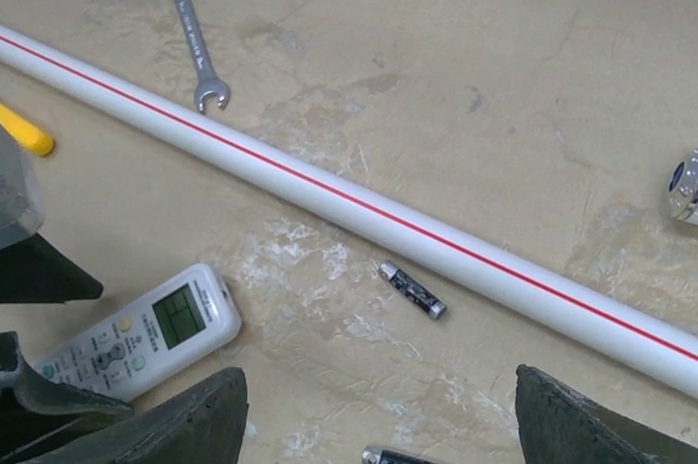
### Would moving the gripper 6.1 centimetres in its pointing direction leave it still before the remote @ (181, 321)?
yes

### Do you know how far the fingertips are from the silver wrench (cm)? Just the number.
29.1

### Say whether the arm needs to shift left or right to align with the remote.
left

